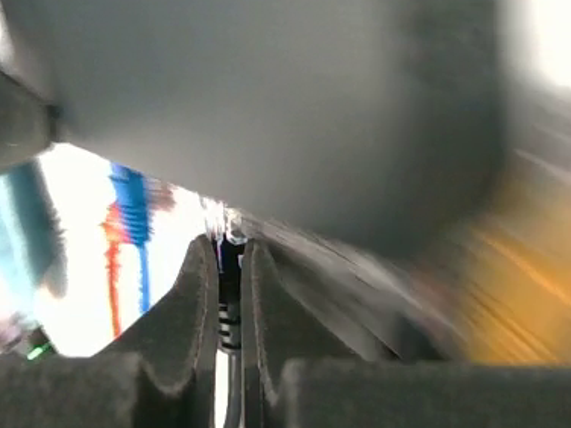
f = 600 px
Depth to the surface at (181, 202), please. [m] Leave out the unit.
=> 0.17
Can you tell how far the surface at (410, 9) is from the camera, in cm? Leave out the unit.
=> 7
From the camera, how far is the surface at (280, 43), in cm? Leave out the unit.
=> 8
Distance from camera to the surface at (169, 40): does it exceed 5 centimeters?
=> yes
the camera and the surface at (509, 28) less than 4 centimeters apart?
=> no
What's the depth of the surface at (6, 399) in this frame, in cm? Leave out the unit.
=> 3
